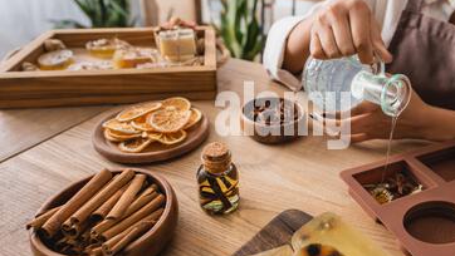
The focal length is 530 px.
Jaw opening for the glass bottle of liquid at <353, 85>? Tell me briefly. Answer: Around 7.2 cm, I'd say.
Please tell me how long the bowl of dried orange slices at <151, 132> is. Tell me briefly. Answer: 14.6 cm, roughly.
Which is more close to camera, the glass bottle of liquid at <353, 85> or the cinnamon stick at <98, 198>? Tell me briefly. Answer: It's the cinnamon stick.
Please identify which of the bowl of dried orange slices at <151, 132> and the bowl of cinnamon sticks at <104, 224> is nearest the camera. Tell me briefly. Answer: Looks like the bowl of cinnamon sticks.
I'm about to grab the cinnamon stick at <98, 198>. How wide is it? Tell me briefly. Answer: About 1.2 cm, judging by the image.
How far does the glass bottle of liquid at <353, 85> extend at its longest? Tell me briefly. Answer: Estimated 14.3 cm.
